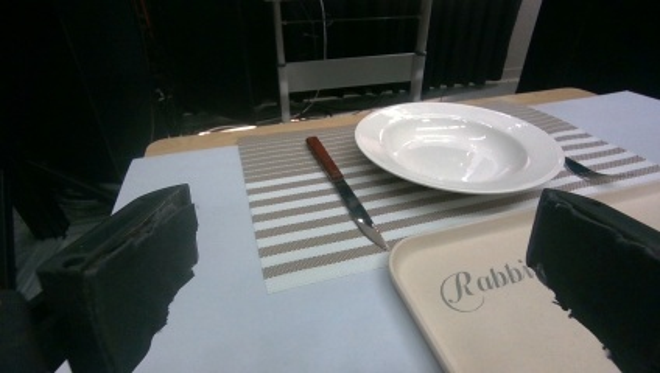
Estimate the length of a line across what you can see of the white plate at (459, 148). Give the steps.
True span ≈ 20.6 cm
Edge pixels: (355, 130), (563, 165)
Span in pixels = √((563 − 355)² + (165 − 130)²) = 211 px
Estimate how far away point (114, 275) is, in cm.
6.2
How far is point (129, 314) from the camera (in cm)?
6.6
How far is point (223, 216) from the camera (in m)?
0.313
